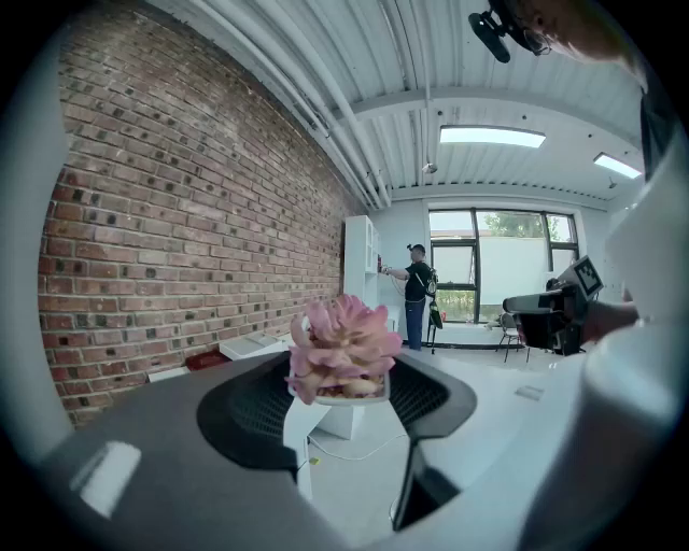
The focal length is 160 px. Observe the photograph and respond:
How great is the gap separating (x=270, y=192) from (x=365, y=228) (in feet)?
3.725

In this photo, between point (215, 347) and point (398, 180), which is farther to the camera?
point (398, 180)

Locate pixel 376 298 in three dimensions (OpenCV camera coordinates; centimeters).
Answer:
(52.7, 38.1, 244.7)

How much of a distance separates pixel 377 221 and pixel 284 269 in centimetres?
243.7

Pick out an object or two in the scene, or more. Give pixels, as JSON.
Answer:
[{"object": "pink flowers", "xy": [339, 348]}]

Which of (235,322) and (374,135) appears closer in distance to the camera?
(235,322)

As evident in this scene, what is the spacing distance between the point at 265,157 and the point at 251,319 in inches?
39.85

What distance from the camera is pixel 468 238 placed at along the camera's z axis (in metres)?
2.637

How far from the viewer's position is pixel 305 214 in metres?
1.286

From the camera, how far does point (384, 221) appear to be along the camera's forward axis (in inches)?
117.66

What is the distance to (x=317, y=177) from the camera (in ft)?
4.667

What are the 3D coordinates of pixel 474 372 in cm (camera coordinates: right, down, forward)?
(173.9, 130.5, 158.9)

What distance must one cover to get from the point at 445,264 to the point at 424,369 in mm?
3356

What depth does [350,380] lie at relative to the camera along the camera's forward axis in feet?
0.282

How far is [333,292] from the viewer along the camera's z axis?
178.2 cm

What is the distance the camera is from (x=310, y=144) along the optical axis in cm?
129.0

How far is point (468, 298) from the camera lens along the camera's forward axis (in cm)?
259.0

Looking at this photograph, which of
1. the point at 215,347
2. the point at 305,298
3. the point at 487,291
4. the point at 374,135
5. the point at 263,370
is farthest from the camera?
the point at 487,291
